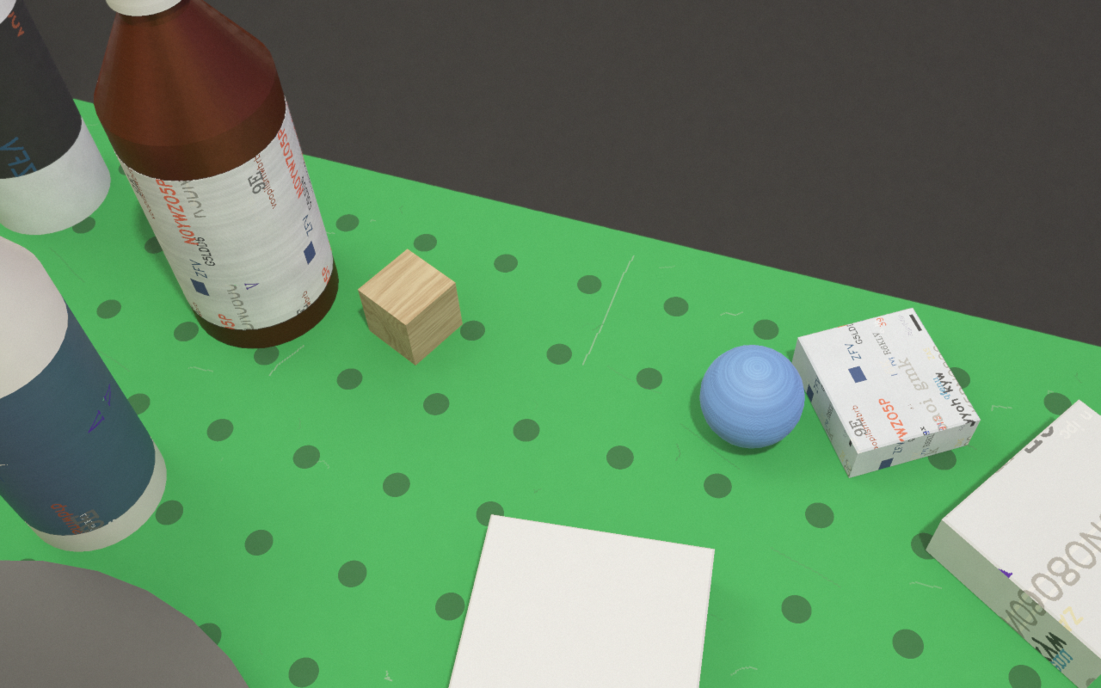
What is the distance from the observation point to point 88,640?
0.424m

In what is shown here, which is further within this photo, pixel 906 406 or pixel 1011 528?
pixel 906 406

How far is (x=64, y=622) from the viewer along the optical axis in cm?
42.7

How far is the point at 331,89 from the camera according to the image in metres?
1.560

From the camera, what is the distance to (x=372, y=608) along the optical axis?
1.444 ft

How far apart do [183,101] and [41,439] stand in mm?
131

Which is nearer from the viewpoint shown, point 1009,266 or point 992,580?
point 992,580

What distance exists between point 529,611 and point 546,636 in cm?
1.1

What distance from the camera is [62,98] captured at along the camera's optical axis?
0.531 metres

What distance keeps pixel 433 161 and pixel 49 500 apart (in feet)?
3.570

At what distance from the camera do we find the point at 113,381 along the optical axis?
43.2 cm

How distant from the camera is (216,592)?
1.466 ft

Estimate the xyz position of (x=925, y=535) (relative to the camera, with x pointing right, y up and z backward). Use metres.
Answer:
(0.150, -0.077, -0.449)

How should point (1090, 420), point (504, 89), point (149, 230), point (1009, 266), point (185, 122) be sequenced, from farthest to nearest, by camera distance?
point (504, 89) > point (1009, 266) > point (149, 230) > point (1090, 420) > point (185, 122)

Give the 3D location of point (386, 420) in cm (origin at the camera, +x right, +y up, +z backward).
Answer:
(-7.2, -3.3, -49.1)

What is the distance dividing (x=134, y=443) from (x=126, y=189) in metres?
0.189

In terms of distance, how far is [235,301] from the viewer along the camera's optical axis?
0.488m

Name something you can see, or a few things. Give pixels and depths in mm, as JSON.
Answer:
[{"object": "cube", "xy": [411, 306], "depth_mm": 489}, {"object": "ball", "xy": [752, 396], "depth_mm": 444}]
